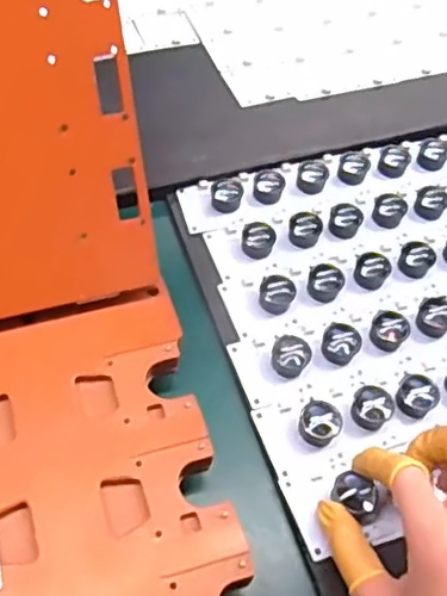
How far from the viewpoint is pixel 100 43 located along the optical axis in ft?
1.200

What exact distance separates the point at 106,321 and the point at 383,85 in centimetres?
32.6

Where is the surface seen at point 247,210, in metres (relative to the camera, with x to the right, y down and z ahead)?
(0.016, -0.062, 0.501)

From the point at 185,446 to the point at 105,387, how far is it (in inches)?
2.12

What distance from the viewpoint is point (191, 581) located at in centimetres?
34.0

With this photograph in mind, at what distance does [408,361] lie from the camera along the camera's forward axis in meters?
0.451

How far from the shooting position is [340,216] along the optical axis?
497 millimetres

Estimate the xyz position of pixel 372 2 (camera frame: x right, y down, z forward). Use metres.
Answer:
(0.137, -0.273, 0.654)

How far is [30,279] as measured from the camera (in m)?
0.388

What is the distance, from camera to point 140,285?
0.410 meters

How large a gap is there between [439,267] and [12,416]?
11.80 inches

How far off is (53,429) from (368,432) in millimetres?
179

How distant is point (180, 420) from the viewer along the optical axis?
1.259ft

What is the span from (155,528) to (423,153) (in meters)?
0.350

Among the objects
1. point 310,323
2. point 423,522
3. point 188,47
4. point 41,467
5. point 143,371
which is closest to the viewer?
point 423,522

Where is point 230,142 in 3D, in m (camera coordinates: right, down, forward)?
(0.005, -0.118, 0.534)

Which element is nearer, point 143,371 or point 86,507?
point 86,507

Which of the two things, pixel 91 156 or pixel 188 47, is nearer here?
pixel 91 156

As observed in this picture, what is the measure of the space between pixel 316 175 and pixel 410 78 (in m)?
0.153

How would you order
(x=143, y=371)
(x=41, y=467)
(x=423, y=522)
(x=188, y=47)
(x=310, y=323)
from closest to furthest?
(x=423, y=522), (x=41, y=467), (x=143, y=371), (x=310, y=323), (x=188, y=47)

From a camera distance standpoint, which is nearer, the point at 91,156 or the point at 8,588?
the point at 8,588

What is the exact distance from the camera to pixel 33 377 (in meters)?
0.385

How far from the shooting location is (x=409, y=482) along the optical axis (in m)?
0.341
